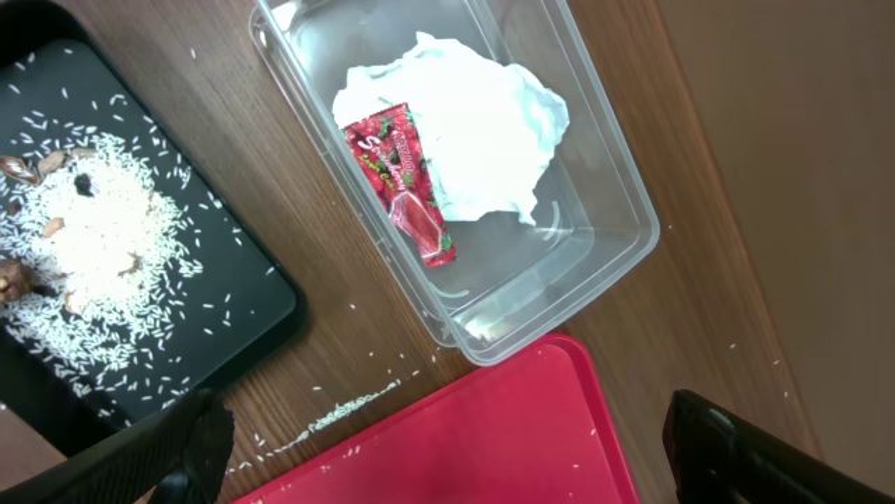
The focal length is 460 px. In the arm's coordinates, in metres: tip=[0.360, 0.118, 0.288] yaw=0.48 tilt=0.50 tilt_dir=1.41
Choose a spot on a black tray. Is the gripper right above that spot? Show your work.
Black tray: pixel (42, 32)
Where the gripper would land: (334, 271)
Offset right in the picture ≈ -0.195 m
Offset up in the picture ≈ 0.170 m
Picture right, in the arm's axes = (cos(yaw), sin(yaw)) = (cos(0.48), sin(0.48)) = (0.887, 0.462)
Picture up, in the arm's axes = (-sin(yaw), cos(yaw)) = (-0.462, 0.887)
Move = offset right × picture right + offset up × picture up = -0.195 × (0.887, 0.462) + 0.170 × (-0.462, 0.887) = (-0.252, 0.061) m
Goal = tip + move = (0.360, 0.118) + (-0.252, 0.061) = (0.108, 0.179) m
Length of the move = √((-0.252)² + 0.061²) = 0.259 m
Lined up (within 0.02 m)? 0.259 ≥ 0.02, so no
